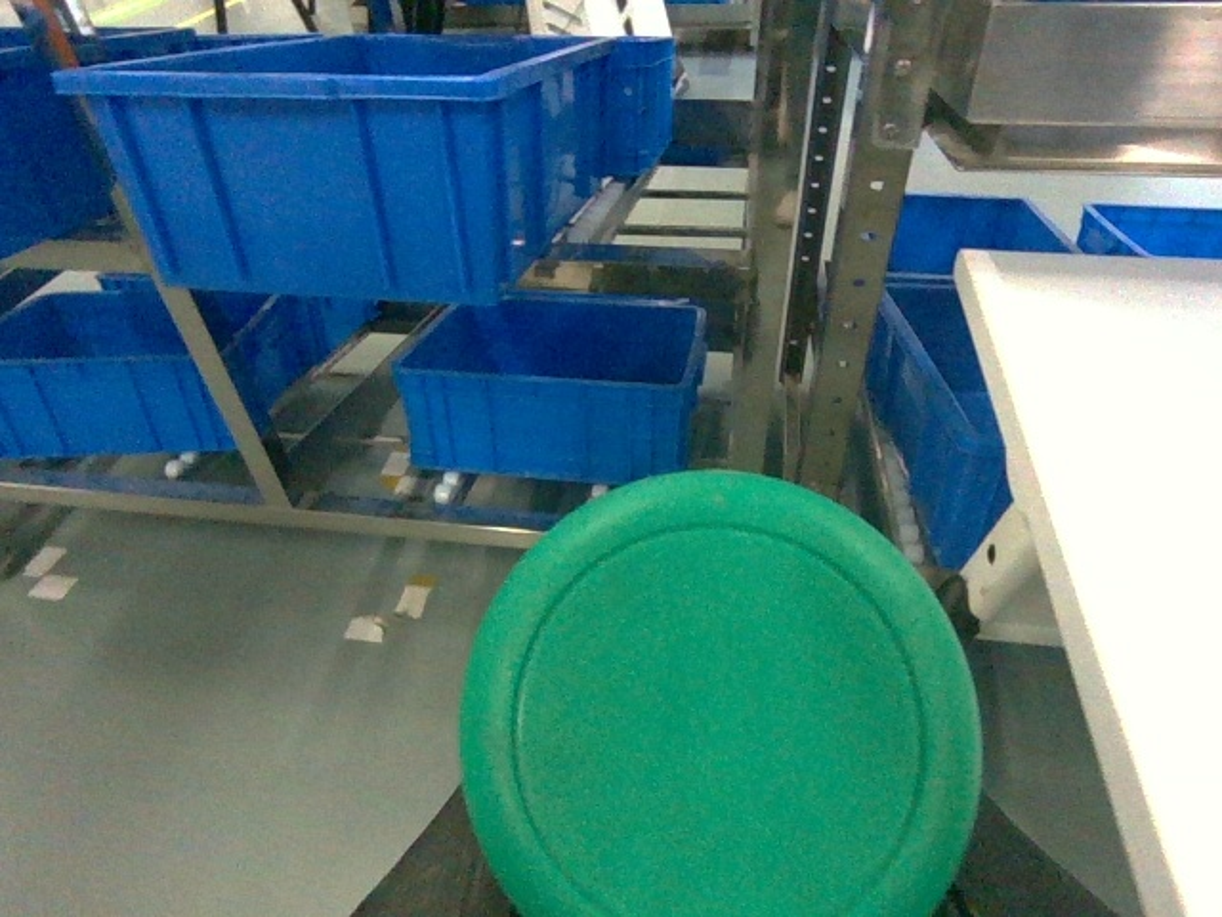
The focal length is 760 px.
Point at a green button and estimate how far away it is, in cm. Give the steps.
Position in the image: (722, 707)
Opposite edges: (464, 694), (972, 694)
Apparent size = 972 - 464 = 508 px
True size: about 4.3 cm
Distance = focal length * true size / apparent size = 760 * 4.3 / 508 = 6.4 cm
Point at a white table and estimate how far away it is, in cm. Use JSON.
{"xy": [1129, 495], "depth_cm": 41.6}
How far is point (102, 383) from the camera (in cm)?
112.6
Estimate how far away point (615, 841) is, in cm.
6.4
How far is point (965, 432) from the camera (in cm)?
79.1
